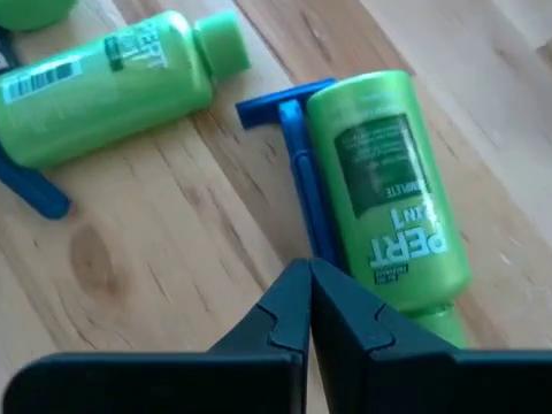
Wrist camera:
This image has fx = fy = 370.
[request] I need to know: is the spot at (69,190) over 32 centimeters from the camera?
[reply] no
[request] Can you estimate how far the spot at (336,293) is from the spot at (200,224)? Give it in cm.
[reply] ~8.2 centimeters
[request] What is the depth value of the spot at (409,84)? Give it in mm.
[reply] ~128 millimeters
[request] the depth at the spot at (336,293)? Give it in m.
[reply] ~0.079 meters
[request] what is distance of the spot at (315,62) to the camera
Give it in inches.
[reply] ~6.0 inches
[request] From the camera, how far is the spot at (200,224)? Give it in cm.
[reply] ~14.8 centimeters
